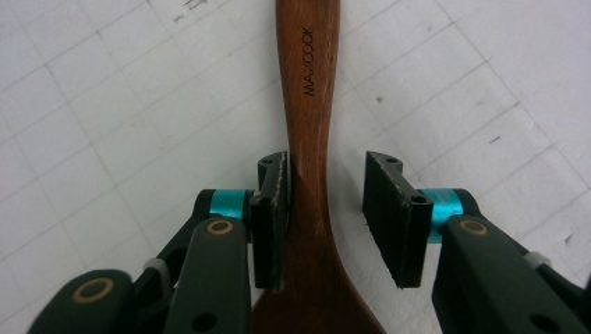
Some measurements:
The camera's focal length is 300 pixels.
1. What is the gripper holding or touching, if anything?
Not gripping anything; left jaw against a wooden utensil's handle
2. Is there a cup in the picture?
No, there is no cup.
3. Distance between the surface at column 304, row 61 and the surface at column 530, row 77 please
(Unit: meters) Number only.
0.09
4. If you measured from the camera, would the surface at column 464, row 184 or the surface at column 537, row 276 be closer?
surface at column 537, row 276
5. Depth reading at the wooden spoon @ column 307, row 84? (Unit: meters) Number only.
0.09
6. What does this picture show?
A brown wooden kitchen utensil lies on a white surface with grid lines, with its handle between the two open black jaws of a gripper.
